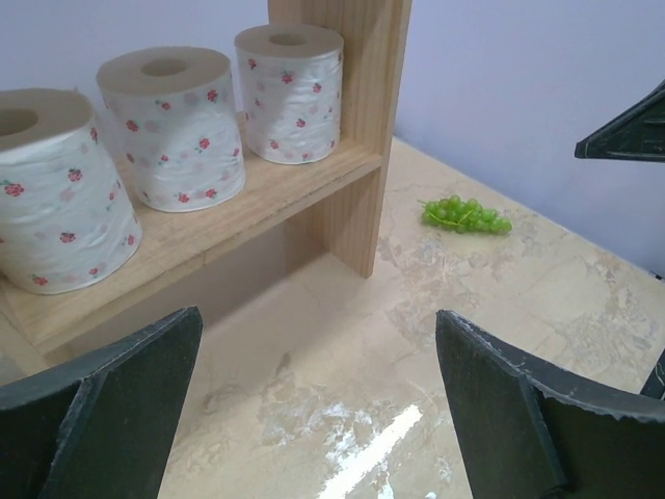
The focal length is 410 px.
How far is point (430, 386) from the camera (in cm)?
49.8
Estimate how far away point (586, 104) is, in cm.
65.3
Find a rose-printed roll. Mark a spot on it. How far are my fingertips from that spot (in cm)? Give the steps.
Where the fingertips would meet: at (316, 319), depth ≈ 14.8 cm
Rose-printed roll: at (70, 229), depth ≈ 28.0 cm
Ahead = object depth - fingertip depth = 28.0 - 14.8 = 13.2 cm
Right of the fingertips ≈ -17.9 cm
Down from the fingertips ≈ -4.1 cm
Total distance = √(ahead² + right² + down²) = √(13.2² + (-17.9)² + (-4.1)²) = 22.6 cm
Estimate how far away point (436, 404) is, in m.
0.482
